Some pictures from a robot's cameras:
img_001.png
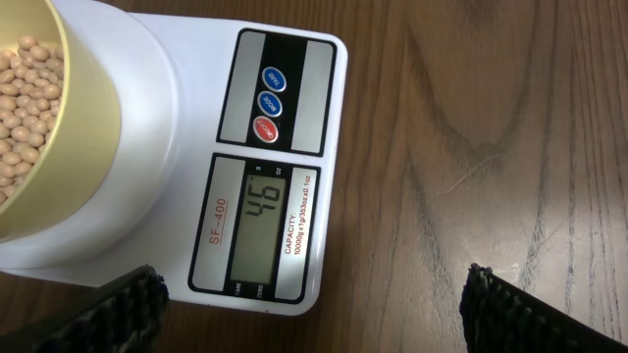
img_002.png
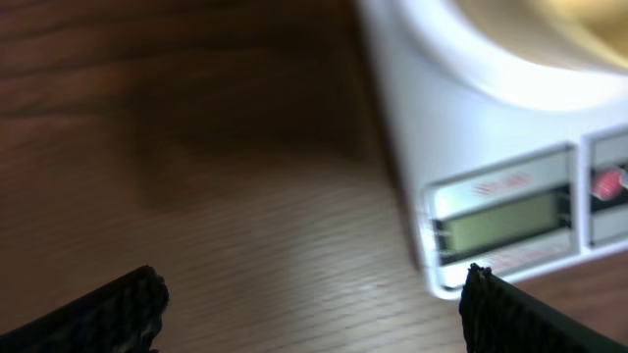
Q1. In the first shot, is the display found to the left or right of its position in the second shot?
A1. left

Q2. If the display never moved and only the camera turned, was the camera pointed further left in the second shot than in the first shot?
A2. yes

